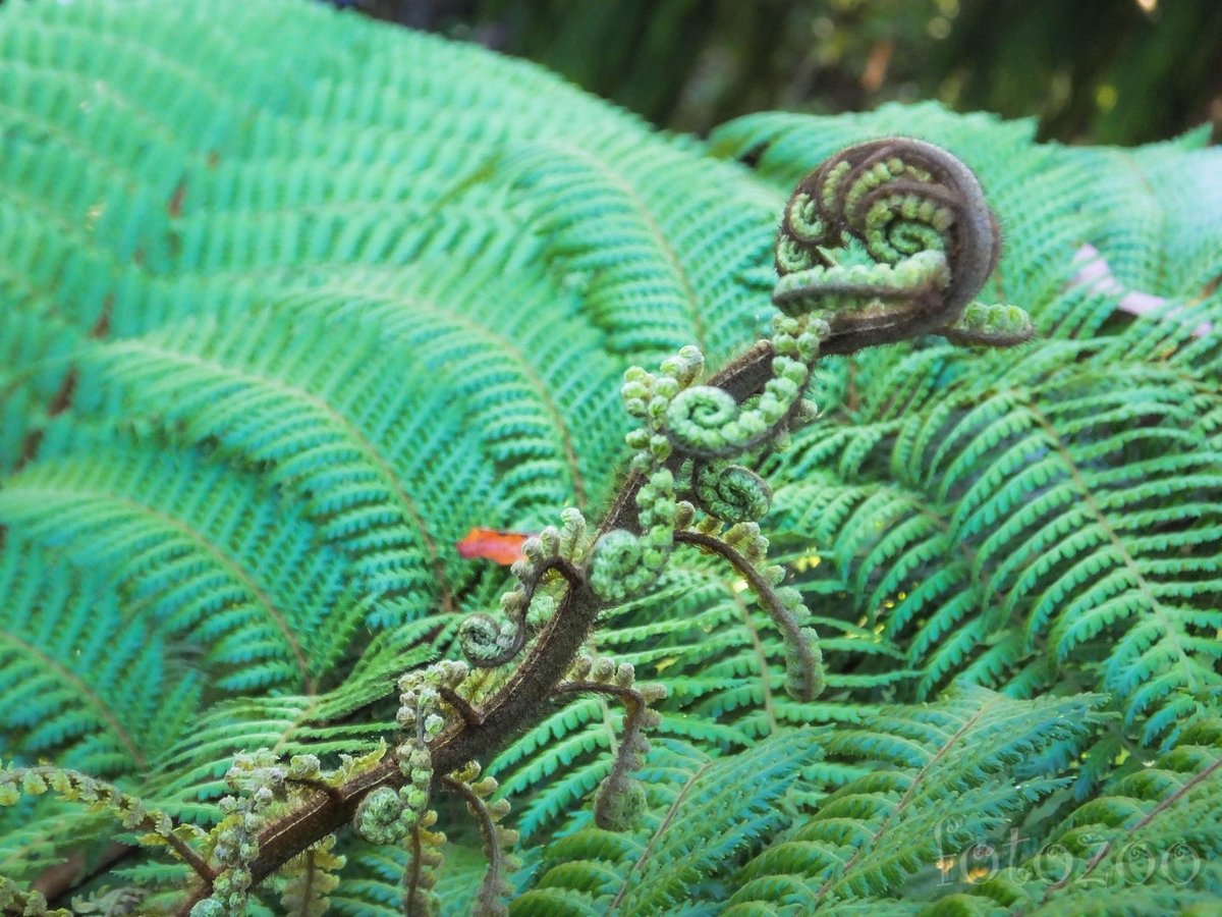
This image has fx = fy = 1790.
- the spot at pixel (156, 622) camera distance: 60.4 centimetres.
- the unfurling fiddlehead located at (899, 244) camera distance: 40.4 centimetres.
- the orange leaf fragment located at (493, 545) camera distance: 60.5 centimetres.
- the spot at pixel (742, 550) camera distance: 43.2 centimetres.
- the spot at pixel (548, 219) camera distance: 71.0 centimetres.
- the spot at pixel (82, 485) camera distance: 63.8 centimetres.
